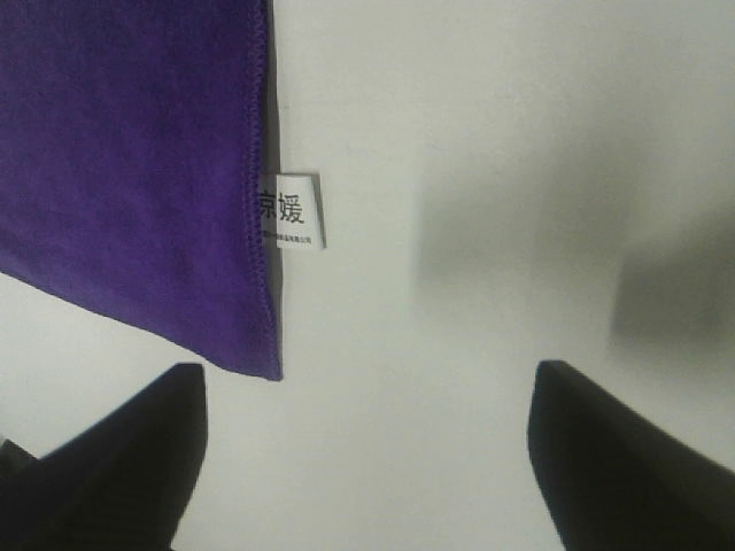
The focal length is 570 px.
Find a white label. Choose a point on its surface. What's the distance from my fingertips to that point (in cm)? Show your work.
Where the fingertips would meet: at (368, 405), depth: about 12.0 cm
White label: at (289, 212), depth: about 18.5 cm
Forward = object depth - fingertip depth = 18.5 - 12.0 = 6.5 cm
Right of the fingertips: about -2.5 cm
Down from the fingertips: about -4.5 cm
Total distance = sqrt(forward^2 + right^2 + down^2) = sqrt(6.5^2 + (-2.5)^2 + (-4.5)^2) = 8.3 cm
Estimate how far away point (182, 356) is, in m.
0.242
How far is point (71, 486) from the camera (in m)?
0.074
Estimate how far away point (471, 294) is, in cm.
16.3
